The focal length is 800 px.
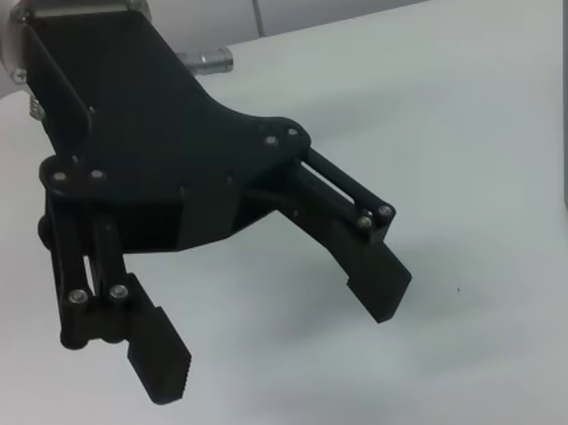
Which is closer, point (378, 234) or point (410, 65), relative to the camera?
point (378, 234)

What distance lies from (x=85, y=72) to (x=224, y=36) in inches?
19.75

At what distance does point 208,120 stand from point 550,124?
0.304m

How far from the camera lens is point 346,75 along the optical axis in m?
0.608

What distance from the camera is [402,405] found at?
0.333 metres

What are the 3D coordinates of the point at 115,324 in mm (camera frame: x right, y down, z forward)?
(-45, 30, 216)

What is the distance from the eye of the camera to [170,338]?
21.1 centimetres

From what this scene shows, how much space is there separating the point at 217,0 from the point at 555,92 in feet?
1.081

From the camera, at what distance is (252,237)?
456 millimetres

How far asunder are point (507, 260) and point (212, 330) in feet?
0.492

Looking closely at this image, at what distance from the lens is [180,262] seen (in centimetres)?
44.8

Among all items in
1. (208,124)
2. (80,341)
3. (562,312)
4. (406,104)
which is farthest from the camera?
(406,104)

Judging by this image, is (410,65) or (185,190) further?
(410,65)

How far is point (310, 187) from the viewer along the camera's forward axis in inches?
10.46

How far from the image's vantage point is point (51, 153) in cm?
58.9

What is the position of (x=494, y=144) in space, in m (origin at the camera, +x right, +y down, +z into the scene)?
(0.128, -0.042, 0.489)

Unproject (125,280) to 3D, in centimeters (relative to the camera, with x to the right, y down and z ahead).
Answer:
(-4.2, 1.8, 21.7)

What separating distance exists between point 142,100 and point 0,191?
1.096ft

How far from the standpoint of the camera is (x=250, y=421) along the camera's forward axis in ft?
1.124

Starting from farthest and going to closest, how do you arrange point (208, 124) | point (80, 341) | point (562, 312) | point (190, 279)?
point (190, 279) → point (562, 312) → point (208, 124) → point (80, 341)

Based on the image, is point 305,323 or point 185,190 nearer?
point 185,190

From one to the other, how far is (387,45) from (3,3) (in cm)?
40.5

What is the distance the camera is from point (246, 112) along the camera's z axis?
58.8 cm
